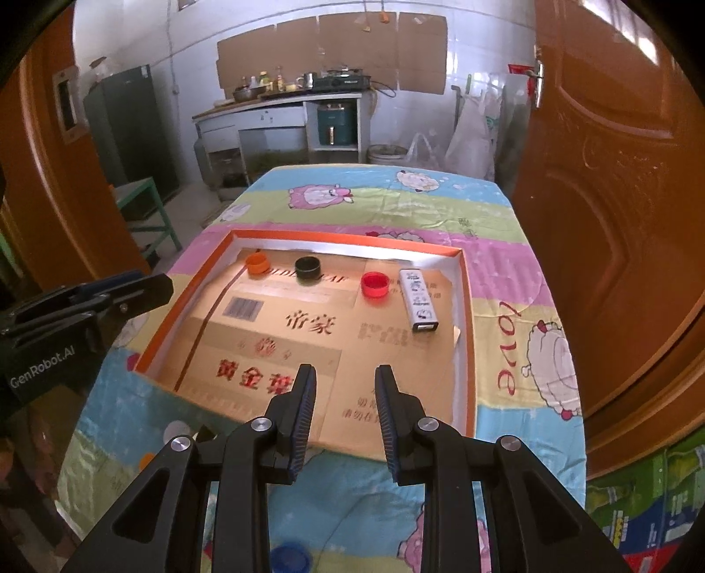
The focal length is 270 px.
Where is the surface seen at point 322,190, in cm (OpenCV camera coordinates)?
(-4.7, -20.7, 47.7)

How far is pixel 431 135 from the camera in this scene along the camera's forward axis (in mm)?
1154

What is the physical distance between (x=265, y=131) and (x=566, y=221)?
1979 mm

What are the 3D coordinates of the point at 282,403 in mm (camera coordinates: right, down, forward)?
(-24, 37, 93)

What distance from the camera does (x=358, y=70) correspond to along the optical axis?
117.3 cm

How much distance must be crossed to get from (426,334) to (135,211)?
8.726 feet

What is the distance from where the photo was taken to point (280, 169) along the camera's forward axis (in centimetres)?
58.5

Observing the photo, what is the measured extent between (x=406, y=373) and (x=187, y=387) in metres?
0.204

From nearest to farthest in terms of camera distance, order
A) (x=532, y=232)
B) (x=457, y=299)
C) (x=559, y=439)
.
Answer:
(x=559, y=439) → (x=457, y=299) → (x=532, y=232)

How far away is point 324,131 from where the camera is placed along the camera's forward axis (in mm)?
1480

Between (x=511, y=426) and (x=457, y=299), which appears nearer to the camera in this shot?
(x=511, y=426)

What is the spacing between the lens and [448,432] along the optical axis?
7.4 centimetres

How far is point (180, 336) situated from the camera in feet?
0.831

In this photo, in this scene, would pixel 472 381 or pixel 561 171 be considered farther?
pixel 561 171

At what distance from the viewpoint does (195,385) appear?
22.1 centimetres

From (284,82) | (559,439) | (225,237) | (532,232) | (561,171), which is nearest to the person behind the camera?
(559,439)

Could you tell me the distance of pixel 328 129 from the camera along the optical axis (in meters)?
1.469

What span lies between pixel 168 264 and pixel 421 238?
1.624 meters

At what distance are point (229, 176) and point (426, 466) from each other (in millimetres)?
2230

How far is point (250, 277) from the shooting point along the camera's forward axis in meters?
0.312

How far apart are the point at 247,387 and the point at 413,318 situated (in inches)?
6.43

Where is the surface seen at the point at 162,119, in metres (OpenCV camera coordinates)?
(-1.804, -1.776, 1.736)

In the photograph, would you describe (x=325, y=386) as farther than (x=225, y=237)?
No
